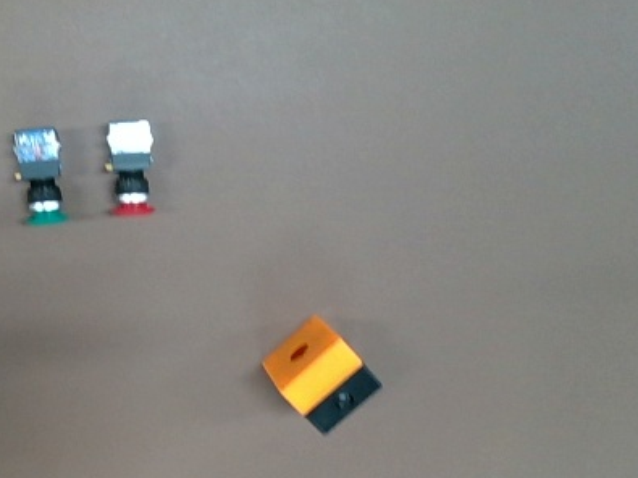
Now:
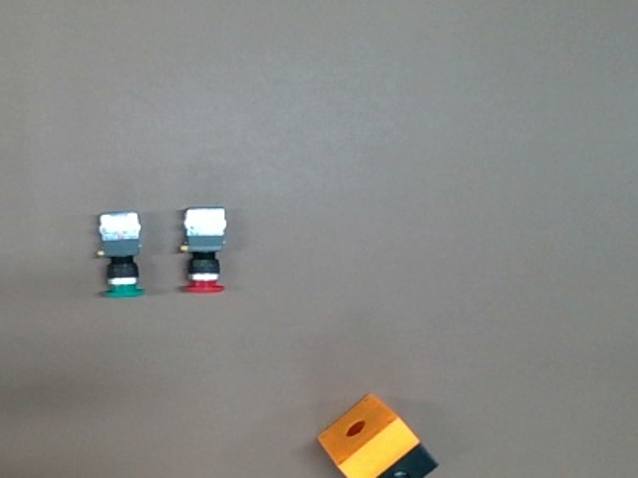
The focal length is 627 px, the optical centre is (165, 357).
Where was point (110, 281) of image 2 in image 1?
[31, 207]
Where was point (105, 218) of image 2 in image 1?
[20, 137]
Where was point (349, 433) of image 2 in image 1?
[293, 357]
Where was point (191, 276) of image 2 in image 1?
[119, 198]
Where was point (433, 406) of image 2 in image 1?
[379, 325]
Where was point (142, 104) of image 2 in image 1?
[52, 4]
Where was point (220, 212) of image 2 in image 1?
[145, 126]
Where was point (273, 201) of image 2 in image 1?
[204, 111]
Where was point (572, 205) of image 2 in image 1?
[521, 106]
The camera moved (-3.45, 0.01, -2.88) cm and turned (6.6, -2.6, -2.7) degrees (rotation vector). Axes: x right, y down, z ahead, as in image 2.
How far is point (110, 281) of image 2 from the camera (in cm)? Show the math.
Same point in image 1: (31, 207)
Lens distortion: small
With the camera's turn undone = (31, 207) rotated by (-6.6, 2.6, 2.7) degrees = (68, 277)
Shift in x = 68 - 110 = -42 px
Pixels from centre = 68 - 165 = -97 px
Depth = (focal length * move right - pixels from centre * move ahead) / shift = (627 * (-3.45) - (-97) * (-2.88)) / (-42) = (-2163.15 - 279.36) / (-42) = -2442.51 / (-42) = 58.2 cm
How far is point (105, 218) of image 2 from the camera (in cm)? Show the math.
Same point in image 1: (20, 137)
Lens distortion: small
With the camera's turn undone = (20, 137) rotated by (-6.6, 2.6, 2.7) degrees = (62, 211)
Shift in x = 62 - 105 = -43 px
Pixels from centre = 62 - 165 = -103 px
Depth = (focal length * move right - pixels from centre * move ahead) / shift = (627 * (-3.45) - (-103) * (-2.88)) / (-43) = (-2163.15 - 296.64) / (-43) = -2459.79 / (-43) = 57.2 cm
